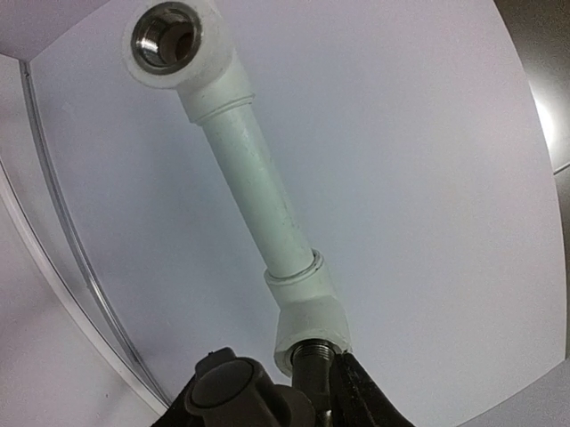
dist the black faucet located at x=267, y=400 to the white fitting located at x=307, y=316? 7.6 cm
Tell me how far into the scene point x=93, y=230 sits, measured from the camera. 50.0 cm
Between point x=450, y=234 and point x=93, y=230, what's the distance? 64.5 cm
quick check: point x=13, y=181 or point x=450, y=234 closer to cam? point x=13, y=181
Going by depth from the camera, is the white fitting located at x=307, y=316 the nearer one relative to the black faucet located at x=267, y=400? Answer yes or no. no
the camera and point x=440, y=61 more than 100 cm apart? Answer yes or no. no
